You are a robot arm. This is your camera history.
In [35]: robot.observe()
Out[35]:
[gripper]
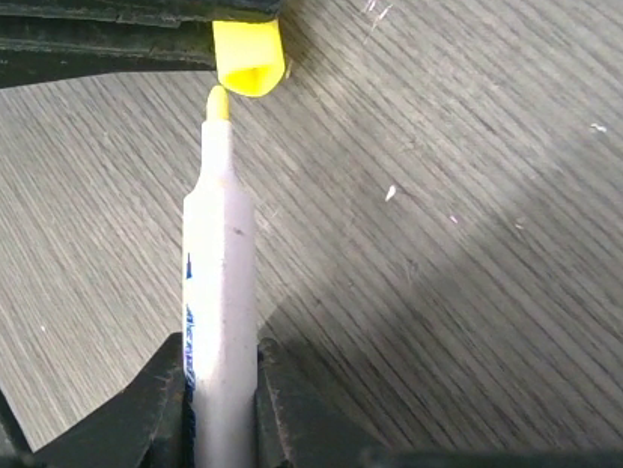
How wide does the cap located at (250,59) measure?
Maybe 1.3 cm.

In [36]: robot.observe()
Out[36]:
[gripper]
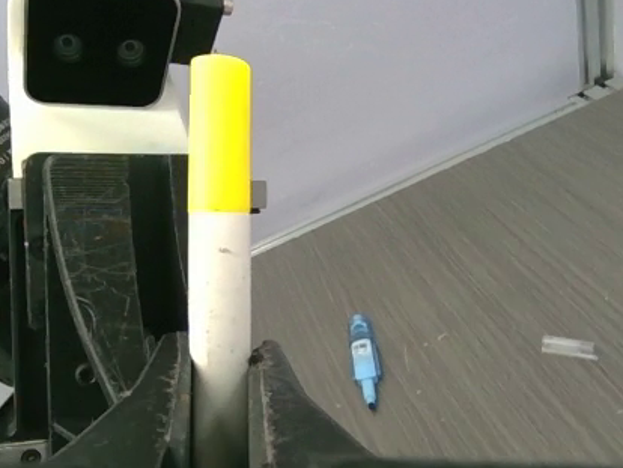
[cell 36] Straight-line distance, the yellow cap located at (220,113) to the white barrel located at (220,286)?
About 3.3 cm, straight-line.

